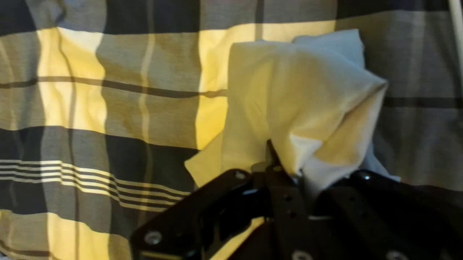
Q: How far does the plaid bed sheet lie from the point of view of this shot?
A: 15.6 inches
